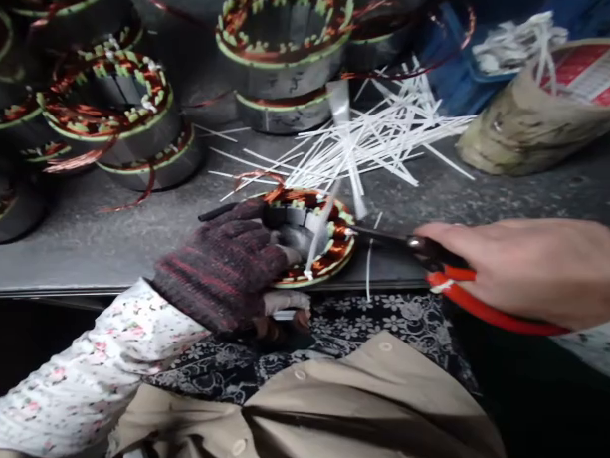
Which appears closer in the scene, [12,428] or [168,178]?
[12,428]

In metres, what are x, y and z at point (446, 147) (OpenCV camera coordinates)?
(0.134, -0.105, 0.399)

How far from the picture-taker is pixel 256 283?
21.2 centimetres

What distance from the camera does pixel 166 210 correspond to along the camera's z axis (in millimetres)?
332

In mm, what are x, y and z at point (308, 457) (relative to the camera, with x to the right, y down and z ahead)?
(6, 216, 198)

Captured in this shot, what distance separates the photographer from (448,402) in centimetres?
36.2

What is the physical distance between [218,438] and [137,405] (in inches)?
8.87

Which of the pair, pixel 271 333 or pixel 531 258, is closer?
pixel 531 258

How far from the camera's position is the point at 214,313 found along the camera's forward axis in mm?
197

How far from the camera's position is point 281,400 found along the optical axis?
0.994 ft

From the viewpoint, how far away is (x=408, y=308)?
1.428 feet

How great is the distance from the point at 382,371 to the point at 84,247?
0.400 m

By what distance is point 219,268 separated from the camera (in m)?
0.202

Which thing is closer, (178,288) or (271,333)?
(178,288)

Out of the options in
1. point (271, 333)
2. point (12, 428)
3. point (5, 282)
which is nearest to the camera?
point (12, 428)

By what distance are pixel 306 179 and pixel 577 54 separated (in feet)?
0.729

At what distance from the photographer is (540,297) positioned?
235mm

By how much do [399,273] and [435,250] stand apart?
6.1 centimetres

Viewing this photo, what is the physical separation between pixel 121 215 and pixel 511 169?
38.8 cm

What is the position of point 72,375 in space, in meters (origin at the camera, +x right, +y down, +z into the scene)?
(-0.159, 0.133, 0.165)

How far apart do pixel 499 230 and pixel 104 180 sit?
1.271ft

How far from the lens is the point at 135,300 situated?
0.619 feet

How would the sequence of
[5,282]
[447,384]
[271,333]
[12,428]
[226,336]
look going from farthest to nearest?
1. [271,333]
2. [226,336]
3. [447,384]
4. [5,282]
5. [12,428]
